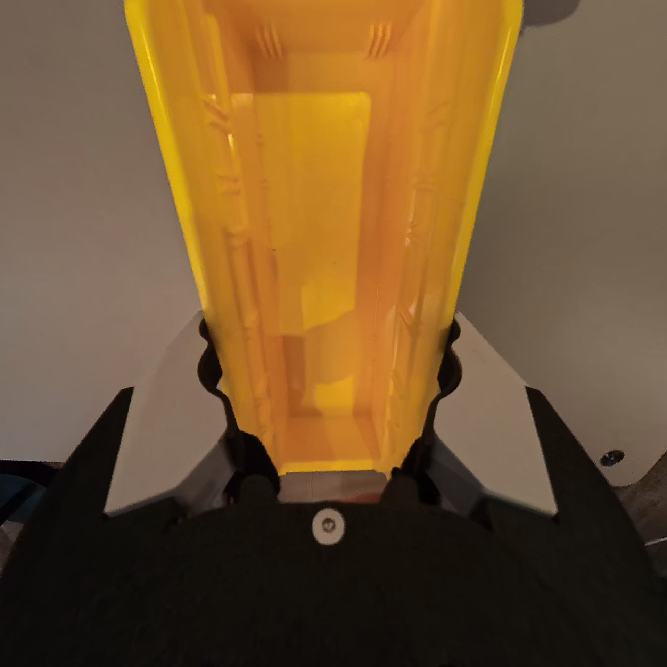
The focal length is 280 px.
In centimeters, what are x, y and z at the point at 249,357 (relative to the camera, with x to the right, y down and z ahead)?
(-4.7, 1.4, 15.6)

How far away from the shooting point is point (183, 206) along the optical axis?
100 mm

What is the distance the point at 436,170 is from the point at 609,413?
46.8 cm

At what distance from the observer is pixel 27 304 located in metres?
0.297

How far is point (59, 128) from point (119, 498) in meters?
0.323

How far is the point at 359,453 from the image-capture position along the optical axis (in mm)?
239

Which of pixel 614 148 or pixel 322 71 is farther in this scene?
pixel 614 148

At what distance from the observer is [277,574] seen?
44mm

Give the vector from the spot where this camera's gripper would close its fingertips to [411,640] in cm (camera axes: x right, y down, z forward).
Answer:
(1.1, 5.7, -11.4)

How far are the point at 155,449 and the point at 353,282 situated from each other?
17.4 cm

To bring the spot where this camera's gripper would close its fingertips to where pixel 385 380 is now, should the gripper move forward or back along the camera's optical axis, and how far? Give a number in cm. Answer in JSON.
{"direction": "forward", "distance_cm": 4.9}

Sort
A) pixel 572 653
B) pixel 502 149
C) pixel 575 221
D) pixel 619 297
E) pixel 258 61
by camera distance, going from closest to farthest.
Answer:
pixel 572 653
pixel 258 61
pixel 502 149
pixel 575 221
pixel 619 297

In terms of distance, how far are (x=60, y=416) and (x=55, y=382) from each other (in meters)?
0.057

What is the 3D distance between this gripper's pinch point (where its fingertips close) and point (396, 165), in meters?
0.089

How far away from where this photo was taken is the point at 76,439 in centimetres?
38.6

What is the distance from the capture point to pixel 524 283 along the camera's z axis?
0.302 meters

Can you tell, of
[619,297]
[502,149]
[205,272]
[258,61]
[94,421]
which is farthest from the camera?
[94,421]

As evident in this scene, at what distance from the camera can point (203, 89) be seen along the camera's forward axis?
10.6 cm

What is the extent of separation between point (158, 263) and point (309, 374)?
19.1cm

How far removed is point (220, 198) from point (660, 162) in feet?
1.251

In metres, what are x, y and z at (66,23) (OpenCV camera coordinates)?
(-0.194, -0.226, 0.204)

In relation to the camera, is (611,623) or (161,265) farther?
(161,265)

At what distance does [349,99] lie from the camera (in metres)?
0.166

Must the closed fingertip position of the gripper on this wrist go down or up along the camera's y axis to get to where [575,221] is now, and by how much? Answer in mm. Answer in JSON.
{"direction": "up", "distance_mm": 95}

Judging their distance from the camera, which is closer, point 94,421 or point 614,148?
point 614,148

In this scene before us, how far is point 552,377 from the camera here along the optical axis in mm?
357

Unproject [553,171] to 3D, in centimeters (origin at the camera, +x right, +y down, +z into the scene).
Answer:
(20.0, -14.8, 25.4)
